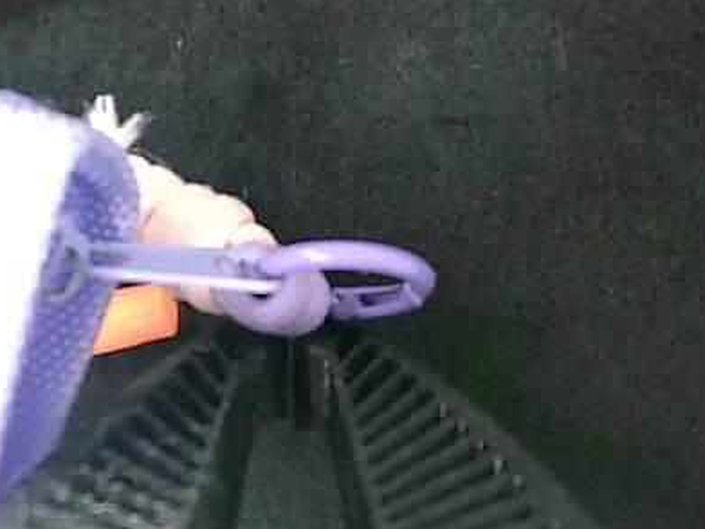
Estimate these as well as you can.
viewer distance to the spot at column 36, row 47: 6 in
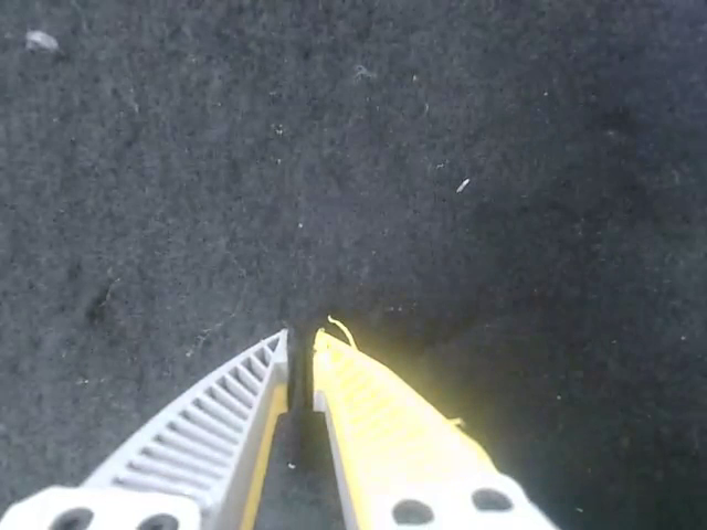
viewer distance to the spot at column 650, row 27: 5 in
